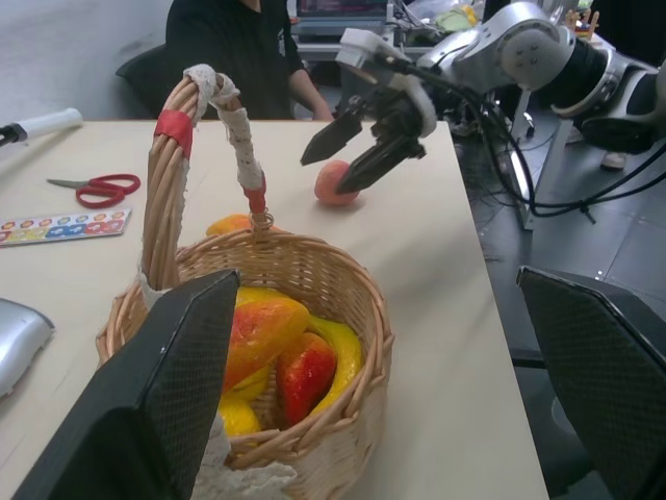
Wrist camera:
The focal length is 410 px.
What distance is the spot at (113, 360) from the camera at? 0.062 m
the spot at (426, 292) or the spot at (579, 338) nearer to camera the spot at (579, 338)
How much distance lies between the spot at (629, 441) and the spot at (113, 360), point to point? 0.081 m
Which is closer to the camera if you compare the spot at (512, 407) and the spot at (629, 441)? the spot at (629, 441)
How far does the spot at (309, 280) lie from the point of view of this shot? 0.351 m
